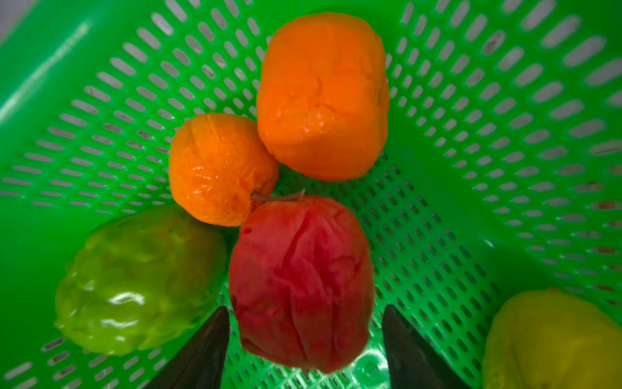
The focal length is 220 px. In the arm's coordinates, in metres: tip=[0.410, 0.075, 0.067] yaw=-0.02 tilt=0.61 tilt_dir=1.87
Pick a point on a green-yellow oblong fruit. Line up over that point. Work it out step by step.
Green-yellow oblong fruit: pixel (139, 288)
Where the gripper would land: (304, 317)
Offset right in the picture ≈ -0.068 m
Offset up in the picture ≈ 0.013 m
Picture right, in the arm's axes = (cos(yaw), sin(yaw)) = (cos(-0.02), sin(-0.02)) = (1.000, -0.020)
Picture up, in the arm's axes = (-sin(yaw), cos(yaw)) = (0.020, 1.000)
Move = offset right · picture right + offset up · picture up = -0.068 · (1.000, -0.020) + 0.013 · (0.020, 1.000) = (-0.068, 0.014) m
Goal = tip + move = (0.410, 0.075) + (-0.068, 0.014) = (0.342, 0.089) m
Distance to move = √((-0.068)² + 0.014²) = 0.069 m
Lined up before the move (within 0.02 m)? 0.069 ≥ 0.02, so no
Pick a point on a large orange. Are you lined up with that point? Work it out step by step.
Large orange: pixel (322, 98)
Where the gripper would land: (304, 317)
Offset right in the picture ≈ 0.012 m
Offset up in the picture ≈ 0.081 m
Picture right, in the arm's axes = (cos(yaw), sin(yaw)) = (cos(-0.02), sin(-0.02)) = (1.000, -0.020)
Picture up, in the arm's axes = (-sin(yaw), cos(yaw)) = (0.020, 1.000)
Move = offset right · picture right + offset up · picture up = 0.012 · (1.000, -0.020) + 0.081 · (0.020, 1.000) = (0.014, 0.081) m
Goal = tip + move = (0.410, 0.075) + (0.014, 0.081) = (0.424, 0.156) m
Distance to move = √(0.014² + 0.081²) = 0.082 m
Lined up (within 0.02 m)? 0.082 ≥ 0.02, so no
